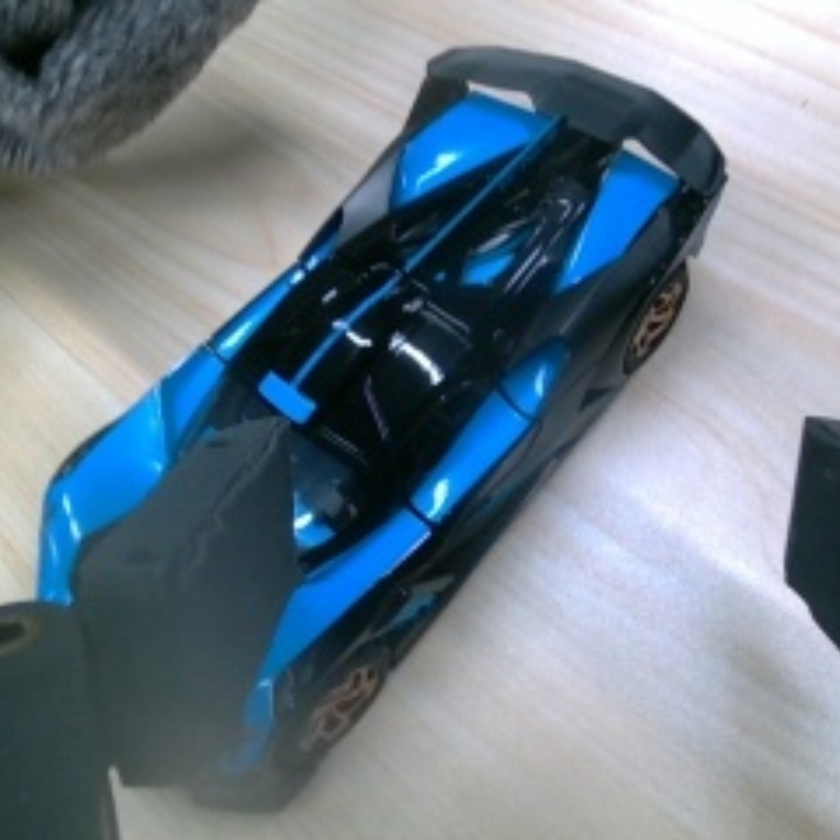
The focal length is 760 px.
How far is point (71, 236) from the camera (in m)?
0.201
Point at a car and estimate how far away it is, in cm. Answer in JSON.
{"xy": [400, 386], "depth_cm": 12.4}
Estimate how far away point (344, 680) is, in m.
0.119
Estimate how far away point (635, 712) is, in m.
0.125
